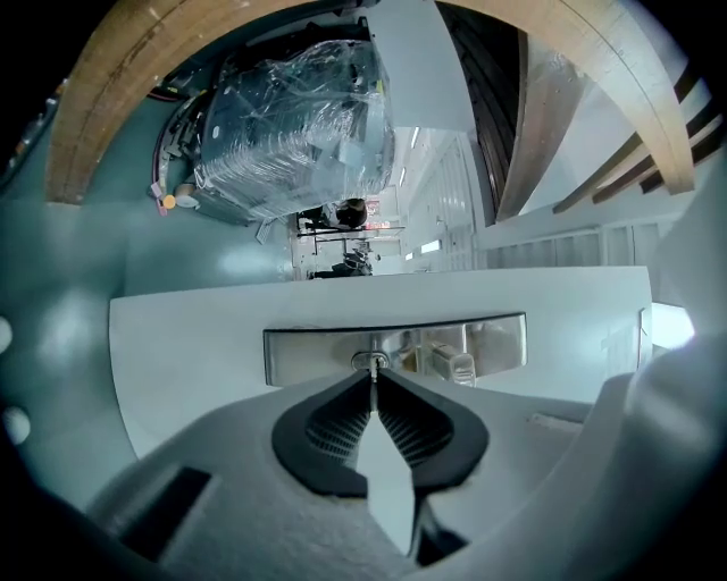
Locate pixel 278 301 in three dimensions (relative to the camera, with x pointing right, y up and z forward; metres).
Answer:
(-0.098, -0.015, 0.181)

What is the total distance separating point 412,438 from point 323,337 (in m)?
0.12

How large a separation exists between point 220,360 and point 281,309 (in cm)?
12.0

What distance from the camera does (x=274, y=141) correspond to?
44.0cm

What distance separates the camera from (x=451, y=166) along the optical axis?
8.163ft

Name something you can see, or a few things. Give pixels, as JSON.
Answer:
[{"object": "keyhole", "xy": [369, 362]}]

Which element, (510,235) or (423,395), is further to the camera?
(510,235)

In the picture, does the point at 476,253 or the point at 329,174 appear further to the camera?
the point at 476,253

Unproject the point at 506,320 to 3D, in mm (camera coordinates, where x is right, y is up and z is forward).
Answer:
(169, -40, 172)

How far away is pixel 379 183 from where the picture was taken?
2.578 feet

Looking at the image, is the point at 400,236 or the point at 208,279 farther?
the point at 400,236

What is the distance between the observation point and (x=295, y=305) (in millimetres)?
180

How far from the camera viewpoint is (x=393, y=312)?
0.586 ft

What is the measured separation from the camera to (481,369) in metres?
0.17

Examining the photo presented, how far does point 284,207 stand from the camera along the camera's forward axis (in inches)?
34.67

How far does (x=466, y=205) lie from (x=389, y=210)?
2.98 m

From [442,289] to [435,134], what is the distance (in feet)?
13.91

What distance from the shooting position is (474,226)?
2.17m
